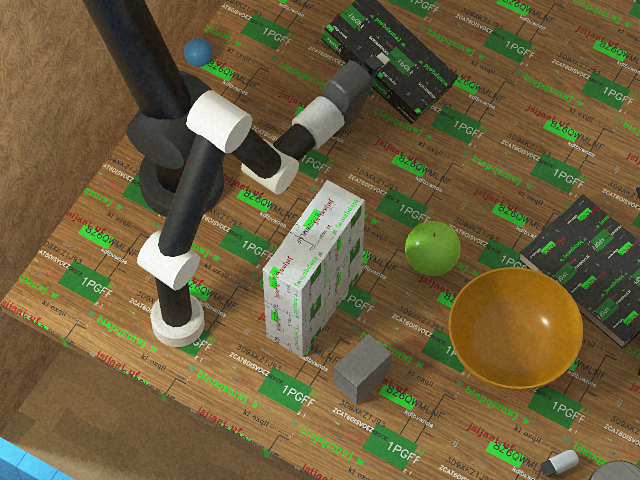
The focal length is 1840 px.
What is the depth value of the box at [406, 53]? 8.6 feet
Say the depth of the ball at [198, 52]. 8.9 feet
Camera-to-plug at [560, 463] range? 8.0 feet
how about the bowl at [515, 328], is it farther than 6 feet from the camera Yes
The spot at pixel [398, 65] — depth? 8.6 feet
